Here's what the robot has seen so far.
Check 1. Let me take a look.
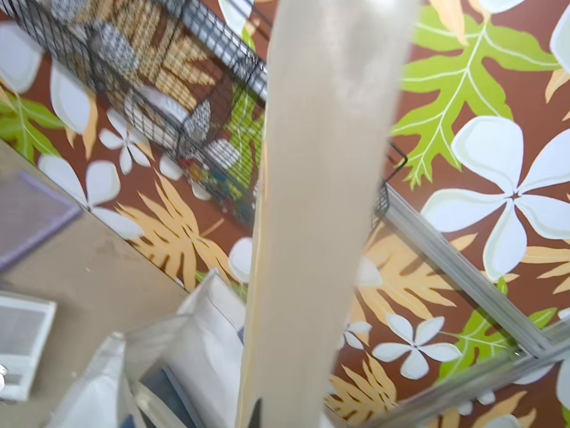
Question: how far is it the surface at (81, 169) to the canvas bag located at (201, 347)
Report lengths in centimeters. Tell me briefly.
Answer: Somewhere around 41.4 cm.

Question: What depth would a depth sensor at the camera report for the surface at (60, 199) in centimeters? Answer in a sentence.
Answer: The depth is 54.1 cm.

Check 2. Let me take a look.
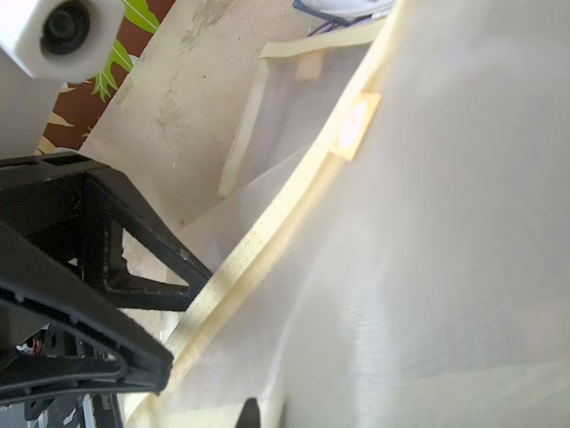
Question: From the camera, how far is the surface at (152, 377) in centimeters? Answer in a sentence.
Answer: It's 9.8 cm away.

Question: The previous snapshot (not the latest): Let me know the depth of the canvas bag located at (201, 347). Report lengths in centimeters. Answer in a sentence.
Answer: The depth is 35.7 cm.

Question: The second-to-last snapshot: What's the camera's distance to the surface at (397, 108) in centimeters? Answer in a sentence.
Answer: I'd estimate 43.0 cm.

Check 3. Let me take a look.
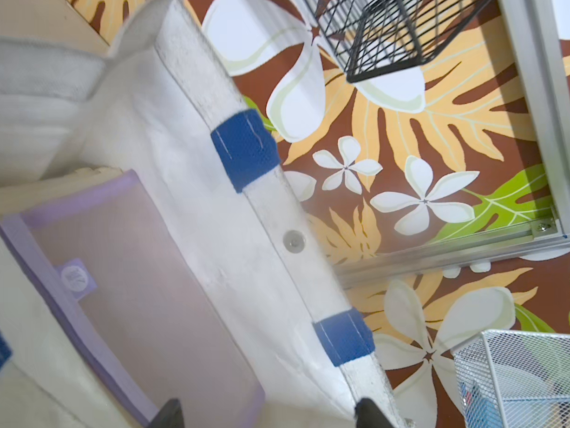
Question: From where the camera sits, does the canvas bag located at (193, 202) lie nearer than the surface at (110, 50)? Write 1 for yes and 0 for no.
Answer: 0

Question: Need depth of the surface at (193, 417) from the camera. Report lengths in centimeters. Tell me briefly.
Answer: Approximately 21.2 cm.

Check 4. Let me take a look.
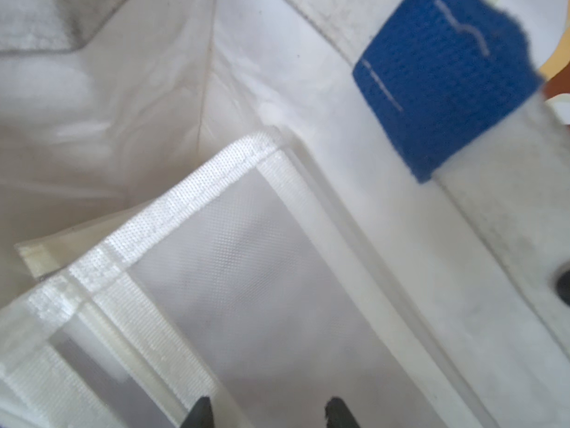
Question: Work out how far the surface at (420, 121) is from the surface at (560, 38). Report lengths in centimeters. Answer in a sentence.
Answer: They're about 25.6 cm apart.

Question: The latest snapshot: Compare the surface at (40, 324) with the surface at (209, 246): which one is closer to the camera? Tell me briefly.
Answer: Looks like the surface at (40, 324).

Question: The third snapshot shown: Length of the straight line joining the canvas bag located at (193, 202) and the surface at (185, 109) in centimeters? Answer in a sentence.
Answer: It comes to 6.1 cm.

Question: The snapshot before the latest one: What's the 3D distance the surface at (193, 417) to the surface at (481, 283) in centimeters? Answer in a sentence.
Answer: It comes to 45.2 cm.

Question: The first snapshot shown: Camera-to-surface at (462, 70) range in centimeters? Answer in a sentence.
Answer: It's roughly 40.0 cm from the lens.

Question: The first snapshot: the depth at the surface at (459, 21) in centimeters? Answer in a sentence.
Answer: The depth is 38.4 cm.

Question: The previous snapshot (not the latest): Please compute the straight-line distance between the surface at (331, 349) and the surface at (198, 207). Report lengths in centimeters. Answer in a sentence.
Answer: It's about 13.9 cm.

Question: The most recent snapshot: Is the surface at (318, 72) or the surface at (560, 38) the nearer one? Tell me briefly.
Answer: The surface at (318, 72).

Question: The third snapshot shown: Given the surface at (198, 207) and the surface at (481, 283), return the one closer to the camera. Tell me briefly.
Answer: The surface at (198, 207), I think.

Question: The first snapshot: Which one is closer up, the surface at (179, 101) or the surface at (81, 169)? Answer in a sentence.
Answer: The surface at (179, 101) is the nearer one.

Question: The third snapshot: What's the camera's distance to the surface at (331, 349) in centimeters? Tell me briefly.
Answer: Roughly 23.0 cm from the viewpoint.

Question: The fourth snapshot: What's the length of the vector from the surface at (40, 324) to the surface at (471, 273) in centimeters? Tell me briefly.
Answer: Around 12.8 cm, point to point.

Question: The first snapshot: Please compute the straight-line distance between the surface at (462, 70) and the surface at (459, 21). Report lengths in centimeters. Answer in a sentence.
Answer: The distance is about 4.9 cm.

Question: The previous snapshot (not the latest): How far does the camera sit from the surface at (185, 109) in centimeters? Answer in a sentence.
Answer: The surface at (185, 109) sits about 19.5 cm away.

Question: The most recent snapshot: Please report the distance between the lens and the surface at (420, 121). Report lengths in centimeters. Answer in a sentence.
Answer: The surface at (420, 121) sits about 9.3 cm away.

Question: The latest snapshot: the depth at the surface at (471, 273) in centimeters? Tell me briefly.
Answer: 10.2 cm.

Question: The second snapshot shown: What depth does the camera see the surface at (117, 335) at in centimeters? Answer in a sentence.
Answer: The surface at (117, 335) sits about 9.2 cm away.

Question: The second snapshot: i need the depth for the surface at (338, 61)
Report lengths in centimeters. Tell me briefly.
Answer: 20.7 cm, roughly.

